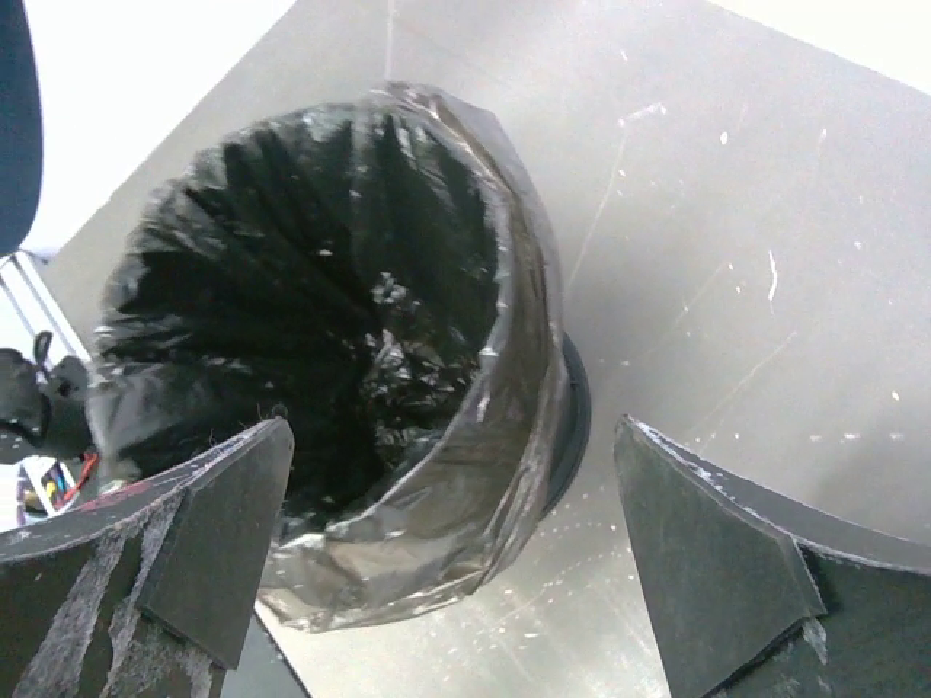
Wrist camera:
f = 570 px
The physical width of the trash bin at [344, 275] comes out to 234 mm.
